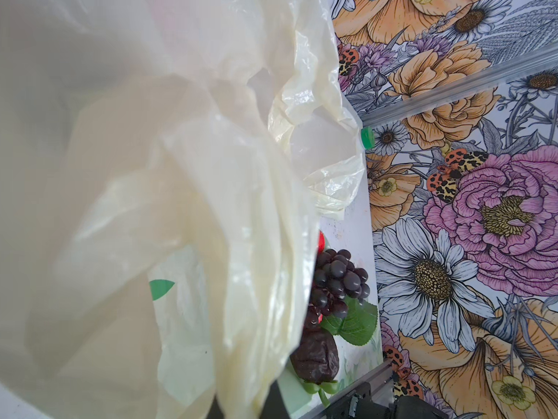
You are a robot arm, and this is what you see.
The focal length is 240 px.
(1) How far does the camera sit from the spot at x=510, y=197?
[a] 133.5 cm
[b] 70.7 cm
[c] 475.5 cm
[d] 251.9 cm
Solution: [b]
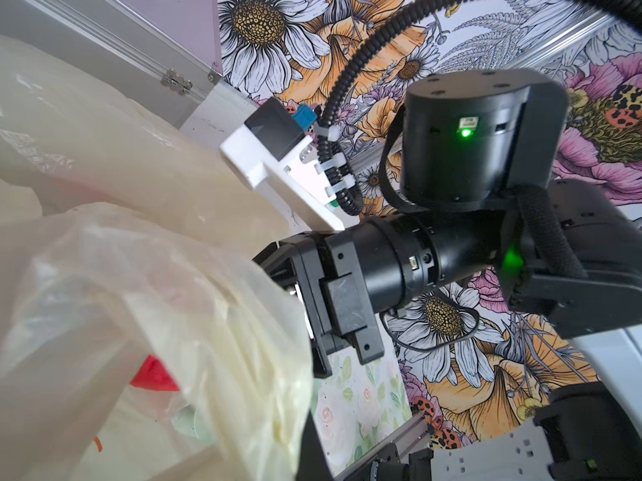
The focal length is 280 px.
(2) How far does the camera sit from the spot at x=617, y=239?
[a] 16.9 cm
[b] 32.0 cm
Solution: [a]
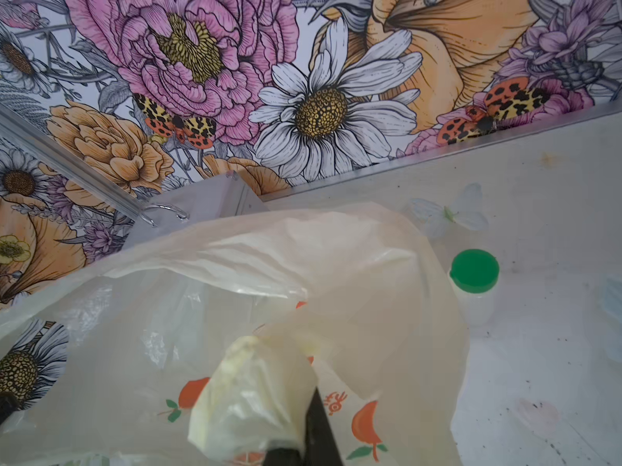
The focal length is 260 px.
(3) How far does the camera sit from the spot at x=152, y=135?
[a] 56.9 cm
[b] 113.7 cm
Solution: [a]
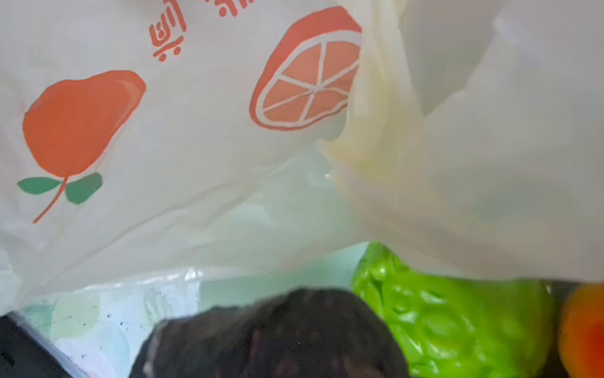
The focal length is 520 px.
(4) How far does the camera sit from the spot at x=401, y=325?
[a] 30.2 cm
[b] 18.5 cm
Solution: [b]
